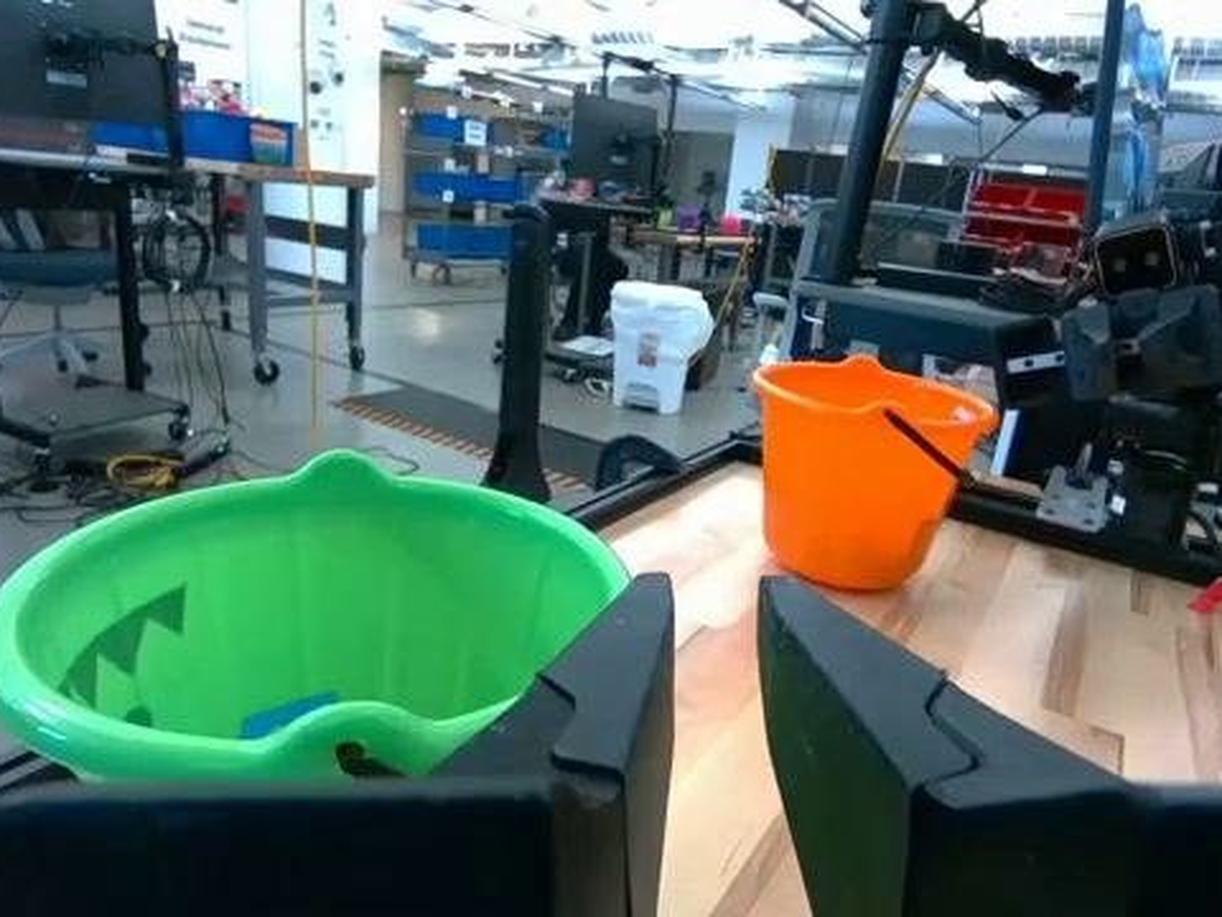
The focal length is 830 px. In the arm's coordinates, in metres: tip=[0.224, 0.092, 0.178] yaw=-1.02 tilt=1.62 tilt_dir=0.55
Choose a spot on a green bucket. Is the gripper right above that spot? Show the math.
Green bucket: pixel (103, 635)
Spot straight below the gripper: below the picture
Offset right in the picture ≈ -0.156 m
Offset up in the picture ≈ 0.110 m
Picture right, in the arm's axes = (cos(yaw), sin(yaw)) = (cos(-1.02), sin(-1.02)) = (0.523, -0.852)
Picture up, in the arm's axes = (-sin(yaw), cos(yaw)) = (0.852, 0.523)
Move = offset right · picture right + offset up · picture up = -0.156 · (0.523, -0.852) + 0.110 · (0.852, 0.523) = (0.012, 0.190) m
Target = tip + move = (0.224, 0.092) + (0.012, 0.190) = (0.236, 0.282) m
Length of the move = √(0.012² + 0.190²) = 0.190 m
Lined up (within 0.02 m)? 0.190 ≥ 0.02, so no
